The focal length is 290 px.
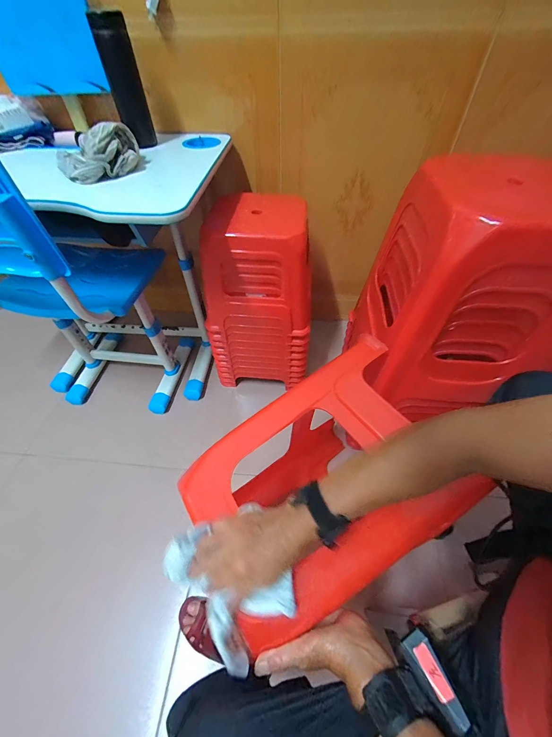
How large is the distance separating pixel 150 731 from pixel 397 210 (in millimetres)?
1158

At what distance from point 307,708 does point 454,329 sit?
586 mm

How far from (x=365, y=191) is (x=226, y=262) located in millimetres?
461

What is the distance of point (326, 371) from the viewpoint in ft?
1.842

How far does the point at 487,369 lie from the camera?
0.607m

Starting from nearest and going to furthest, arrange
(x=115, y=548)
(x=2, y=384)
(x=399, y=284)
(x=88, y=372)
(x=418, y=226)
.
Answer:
(x=418, y=226) < (x=399, y=284) < (x=115, y=548) < (x=88, y=372) < (x=2, y=384)

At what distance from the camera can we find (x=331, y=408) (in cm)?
51.3

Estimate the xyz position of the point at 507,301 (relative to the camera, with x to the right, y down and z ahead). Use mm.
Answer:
(398, -116, 496)

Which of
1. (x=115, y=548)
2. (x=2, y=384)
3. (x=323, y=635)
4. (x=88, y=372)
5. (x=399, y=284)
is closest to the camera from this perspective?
(x=323, y=635)

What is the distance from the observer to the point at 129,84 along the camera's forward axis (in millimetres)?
611

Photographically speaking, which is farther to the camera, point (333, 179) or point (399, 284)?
point (333, 179)

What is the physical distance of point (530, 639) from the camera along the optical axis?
0.830ft

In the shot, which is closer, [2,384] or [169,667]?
[169,667]

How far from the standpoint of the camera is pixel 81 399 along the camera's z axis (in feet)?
3.198

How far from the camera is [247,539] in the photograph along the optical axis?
1.104ft

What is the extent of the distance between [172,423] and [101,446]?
219 millimetres

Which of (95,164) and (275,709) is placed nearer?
(275,709)

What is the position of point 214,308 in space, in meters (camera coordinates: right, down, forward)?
(-0.167, -0.163, 0.786)

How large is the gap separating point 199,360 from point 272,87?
80.4cm

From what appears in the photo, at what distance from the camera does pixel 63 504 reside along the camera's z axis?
0.814 metres

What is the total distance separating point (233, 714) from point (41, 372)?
2.150 m

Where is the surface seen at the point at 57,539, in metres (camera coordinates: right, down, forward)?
(-0.579, 0.451, 0.765)

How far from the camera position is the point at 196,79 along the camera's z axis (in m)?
0.693
